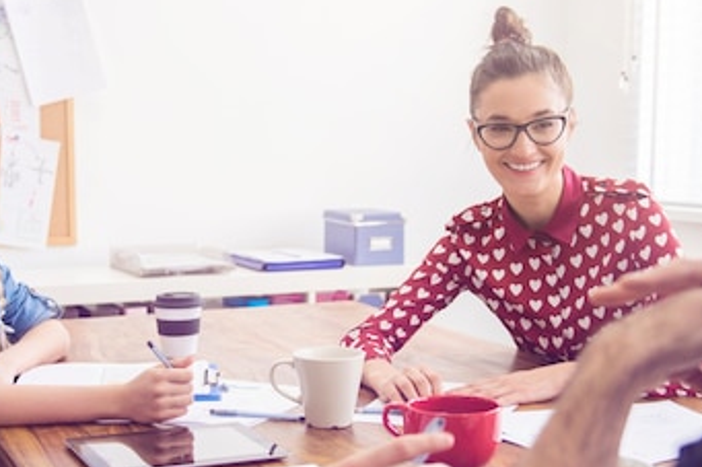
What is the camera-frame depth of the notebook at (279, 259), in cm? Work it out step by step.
Edge pixels: (230, 260), (345, 260)
Physical size across the view ≈ 35.4 cm
Size in pixels = 345 − 230 = 115 px
Focal length ≈ 1110 px
Distance from the camera = focal length × physical size ÷ size in pixels = 1110 × 35.4 ÷ 115 = 341.7 cm
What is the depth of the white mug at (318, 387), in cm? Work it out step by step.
Edge pixels: (269, 380), (361, 380)
Physical size across the view ≈ 12.5 cm
Size in pixels = 361 − 269 = 92 px
Distance from the camera = focal length × physical size ÷ size in pixels = 1110 × 12.5 ÷ 92 = 150.8 cm
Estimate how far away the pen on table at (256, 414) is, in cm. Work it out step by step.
Edge pixels: (209, 412), (304, 417)
Physical size across the view ≈ 13.4 cm
Size in pixels = √((304 − 209)² + (417 − 412)²) = 95 px
Distance from the camera = focal length × physical size ÷ size in pixels = 1110 × 13.4 ÷ 95 = 156.6 cm
